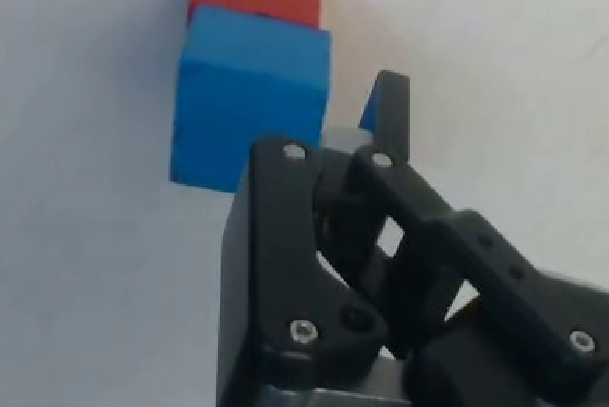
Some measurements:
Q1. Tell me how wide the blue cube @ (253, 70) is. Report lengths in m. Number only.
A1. 0.049

